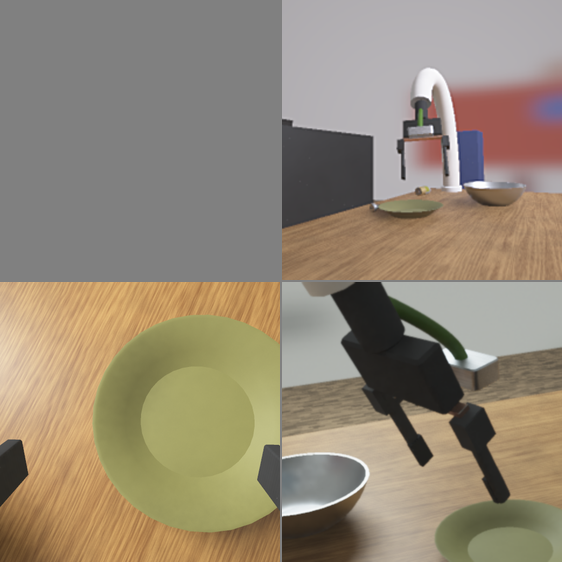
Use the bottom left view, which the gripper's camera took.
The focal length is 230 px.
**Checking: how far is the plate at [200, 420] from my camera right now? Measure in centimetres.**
It's about 19.5cm away.

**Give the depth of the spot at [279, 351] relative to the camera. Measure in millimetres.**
Roughly 178mm.

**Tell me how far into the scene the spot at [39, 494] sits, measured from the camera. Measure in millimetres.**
It's 204mm away.

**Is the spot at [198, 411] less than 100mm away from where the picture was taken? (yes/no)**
no

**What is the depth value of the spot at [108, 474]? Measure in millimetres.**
The spot at [108, 474] sits about 177mm away.

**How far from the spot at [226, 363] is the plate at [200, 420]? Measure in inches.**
About 2.1in.

